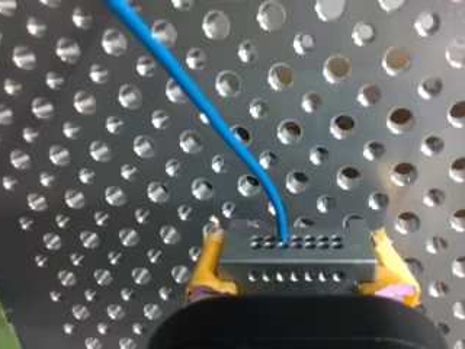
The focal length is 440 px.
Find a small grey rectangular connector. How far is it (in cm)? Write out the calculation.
Position in the image: (318, 265)
Endpoints: (220, 257), (375, 259)
Span in the image = sqrt((375 - 220)^2 + (259 - 257)^2) = 155 px
Real span: about 4.1 cm
Distance from the camera = focal length * real span / span in the image = 440 * 4.1 / 155 = 11.6 cm
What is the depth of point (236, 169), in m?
0.173
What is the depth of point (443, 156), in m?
0.156
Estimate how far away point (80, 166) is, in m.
0.185
